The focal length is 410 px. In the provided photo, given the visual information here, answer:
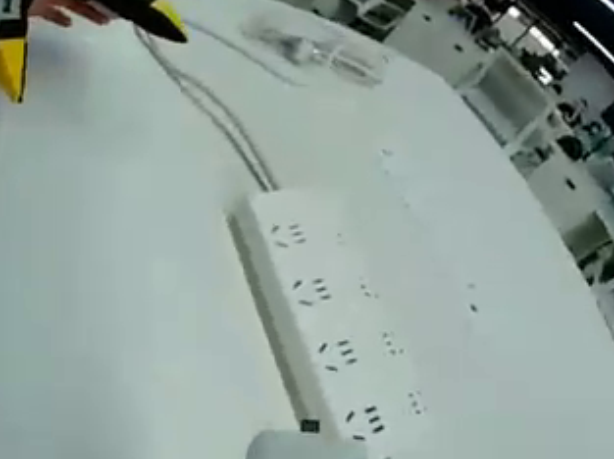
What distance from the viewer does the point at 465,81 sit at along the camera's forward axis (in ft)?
7.32

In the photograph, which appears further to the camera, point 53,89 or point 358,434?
point 53,89

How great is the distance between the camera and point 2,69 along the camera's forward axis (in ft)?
0.68

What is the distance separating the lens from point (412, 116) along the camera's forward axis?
69.4 centimetres

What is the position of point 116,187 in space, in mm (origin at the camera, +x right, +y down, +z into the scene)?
(-133, -35, 272)

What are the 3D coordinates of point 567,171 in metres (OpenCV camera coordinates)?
(1.393, -0.387, 1.925)

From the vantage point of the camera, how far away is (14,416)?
5.69 inches

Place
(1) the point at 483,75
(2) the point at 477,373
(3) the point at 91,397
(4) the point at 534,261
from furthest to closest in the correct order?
1. (1) the point at 483,75
2. (4) the point at 534,261
3. (2) the point at 477,373
4. (3) the point at 91,397

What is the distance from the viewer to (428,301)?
38.6cm

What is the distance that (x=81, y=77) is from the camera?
1.072 ft

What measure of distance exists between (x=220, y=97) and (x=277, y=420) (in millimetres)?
331

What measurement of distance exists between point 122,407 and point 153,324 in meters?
0.06

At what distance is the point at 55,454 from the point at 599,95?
556.6 cm

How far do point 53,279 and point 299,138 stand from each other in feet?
1.01

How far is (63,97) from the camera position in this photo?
0.30m

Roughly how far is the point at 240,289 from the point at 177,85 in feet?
0.81

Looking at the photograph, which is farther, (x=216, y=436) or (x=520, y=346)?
(x=520, y=346)

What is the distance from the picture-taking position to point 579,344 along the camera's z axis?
55.9 cm

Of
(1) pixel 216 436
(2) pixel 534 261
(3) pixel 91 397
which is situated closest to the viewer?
(3) pixel 91 397

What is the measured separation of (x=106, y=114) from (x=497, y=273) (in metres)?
0.48

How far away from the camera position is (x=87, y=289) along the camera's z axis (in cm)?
21.2

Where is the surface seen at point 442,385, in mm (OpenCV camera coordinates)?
(117, 130, 323)

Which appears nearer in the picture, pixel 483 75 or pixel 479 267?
pixel 479 267
